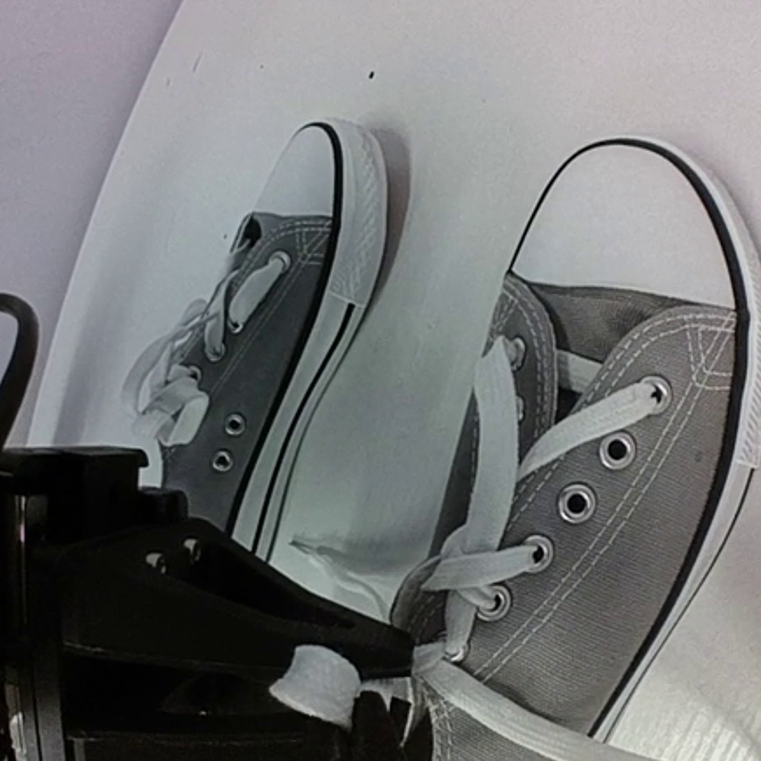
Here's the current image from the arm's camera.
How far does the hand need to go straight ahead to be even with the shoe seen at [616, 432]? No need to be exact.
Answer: Estimated 6 centimeters.
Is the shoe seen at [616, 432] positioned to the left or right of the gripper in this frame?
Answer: From what I can see, right.
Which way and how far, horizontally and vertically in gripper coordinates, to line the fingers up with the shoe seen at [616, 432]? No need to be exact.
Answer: Shift 6 centimeters right and 2 centimeters up.
